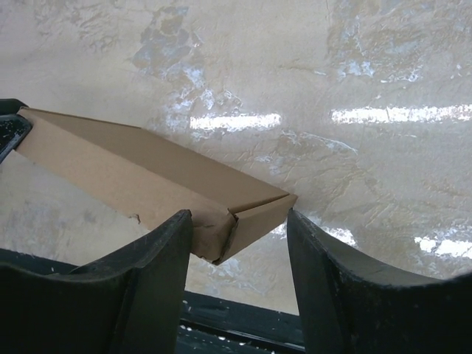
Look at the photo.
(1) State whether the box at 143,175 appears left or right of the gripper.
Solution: left
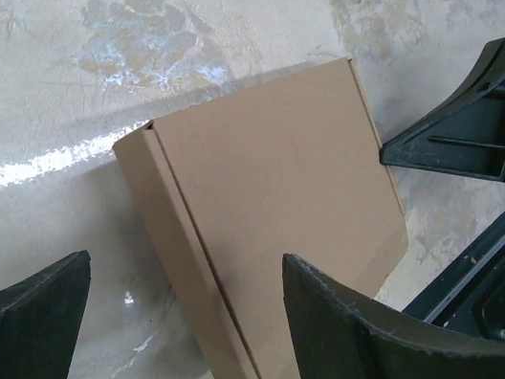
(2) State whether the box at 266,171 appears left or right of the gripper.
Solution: right
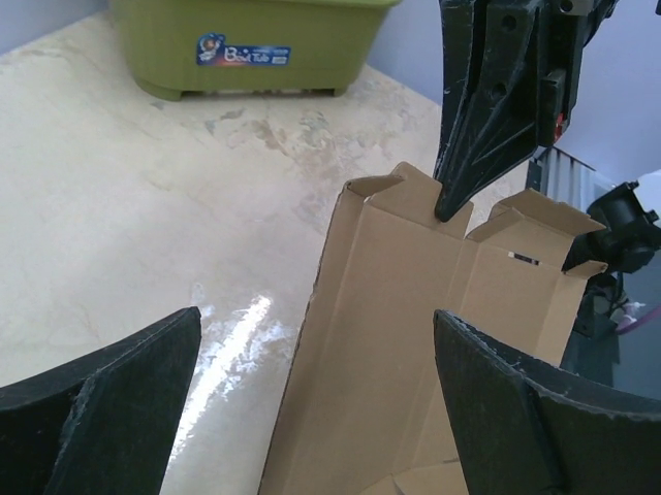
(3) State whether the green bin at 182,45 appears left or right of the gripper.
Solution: left
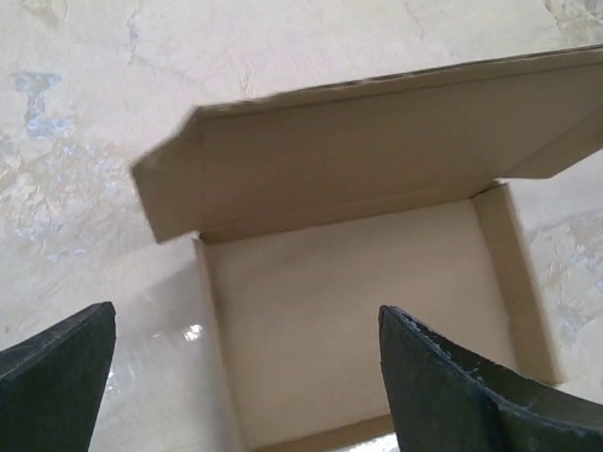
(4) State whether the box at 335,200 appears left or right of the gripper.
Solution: right
